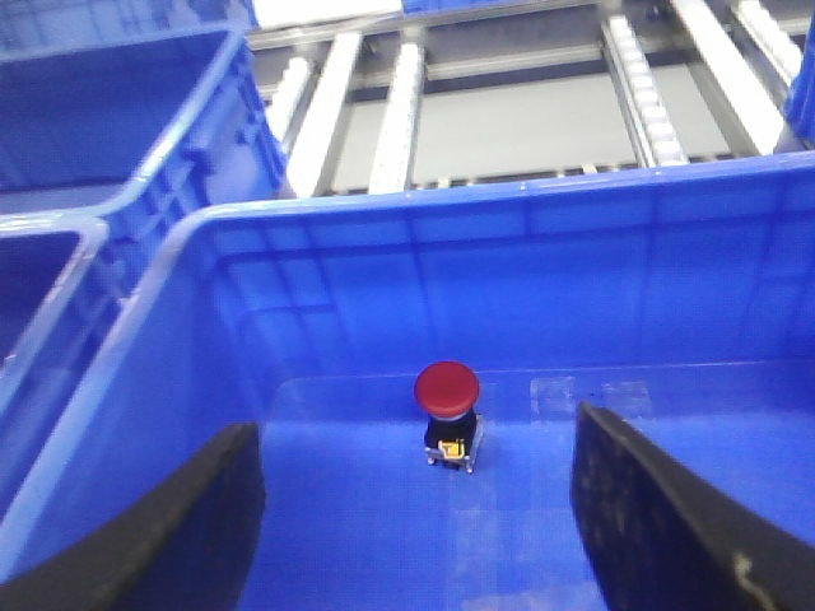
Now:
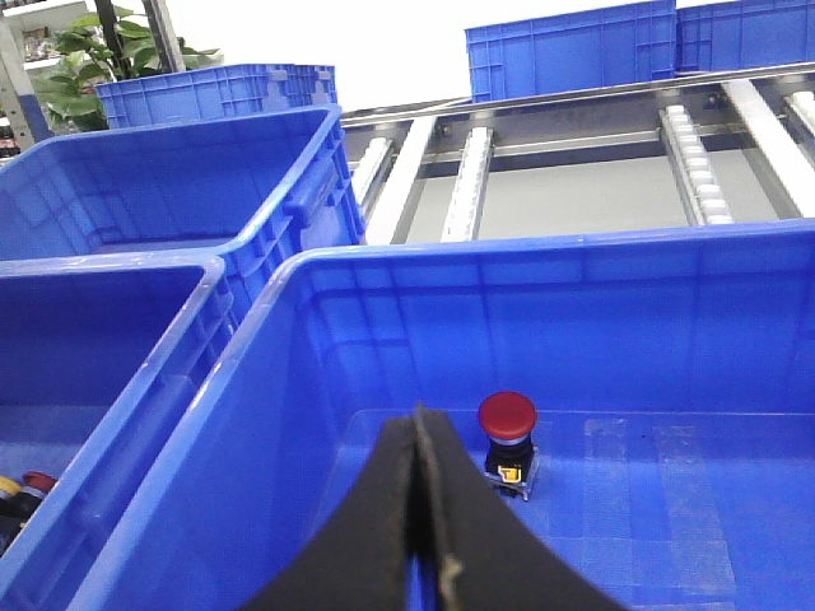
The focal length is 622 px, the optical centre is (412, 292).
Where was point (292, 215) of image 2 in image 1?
[193, 161]
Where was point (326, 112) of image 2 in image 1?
[228, 34]
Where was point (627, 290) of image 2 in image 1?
[575, 243]
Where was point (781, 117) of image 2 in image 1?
[728, 29]
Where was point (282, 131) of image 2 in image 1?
[180, 57]
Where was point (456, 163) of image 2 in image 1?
[386, 87]
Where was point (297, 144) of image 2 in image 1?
[197, 73]
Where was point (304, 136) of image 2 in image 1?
[206, 64]
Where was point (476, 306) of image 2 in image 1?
[409, 265]
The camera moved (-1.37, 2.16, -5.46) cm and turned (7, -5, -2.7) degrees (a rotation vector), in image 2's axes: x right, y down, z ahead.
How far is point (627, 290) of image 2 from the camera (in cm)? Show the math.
Match in image 1: (575, 243)
Lens distortion: small
Corrected for the turn = (575, 243) rotated by (-7, 5, 2.7) degrees = (635, 328)
Disparity in y = 328 − 290 = 38 px
Pixels from centre = 328 − 292 = 36 px
Depth = (focal length × move down − pixels from centre × move ahead) / disparity = (622 × 2.16 − 36 × (-5.46)) / 38 = (1343.52 − (-196.56)) / 38 = 1540.08 / 38 = 40.5 cm
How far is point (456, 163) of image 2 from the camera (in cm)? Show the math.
Match in image 1: (386, 87)
Lens distortion: small
Corrected for the turn = (386, 87) rotated by (-7, 5, 2.7) degrees = (448, 169)
Disparity in x = 448 − 456 = -8 px, too small to triangulate
Depth by eye ≈ 96.6 cm
